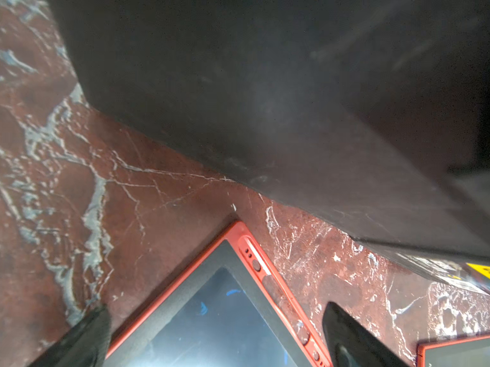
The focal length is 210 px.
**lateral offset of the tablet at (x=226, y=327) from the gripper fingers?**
0.6 cm to the right, approximately.

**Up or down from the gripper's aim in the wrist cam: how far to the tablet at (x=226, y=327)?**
Jog 3.6 cm down.

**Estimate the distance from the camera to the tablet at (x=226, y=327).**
Close to 12.5 cm.

